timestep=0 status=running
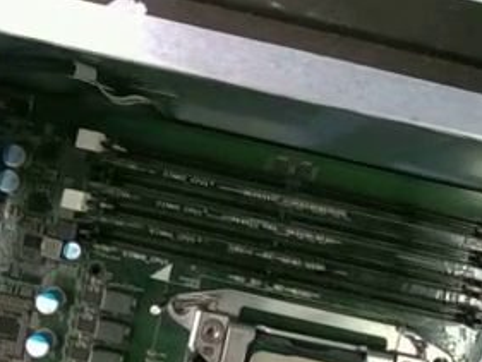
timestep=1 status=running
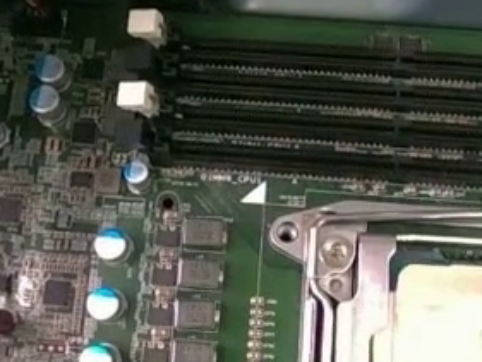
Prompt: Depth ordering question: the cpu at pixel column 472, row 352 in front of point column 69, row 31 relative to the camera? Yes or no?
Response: Yes

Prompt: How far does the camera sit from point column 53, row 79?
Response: 18.3 cm

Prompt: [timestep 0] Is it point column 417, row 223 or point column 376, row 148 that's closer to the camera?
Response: Point column 376, row 148

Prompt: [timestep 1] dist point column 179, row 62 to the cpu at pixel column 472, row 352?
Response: 10.5 cm

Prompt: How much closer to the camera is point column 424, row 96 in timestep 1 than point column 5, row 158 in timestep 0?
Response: 4.6 cm

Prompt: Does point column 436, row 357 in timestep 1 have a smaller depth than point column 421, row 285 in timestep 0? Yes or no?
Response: Yes

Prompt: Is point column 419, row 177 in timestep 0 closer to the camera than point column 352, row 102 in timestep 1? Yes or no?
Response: No

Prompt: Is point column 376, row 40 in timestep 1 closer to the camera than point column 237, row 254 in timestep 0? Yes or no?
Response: Yes

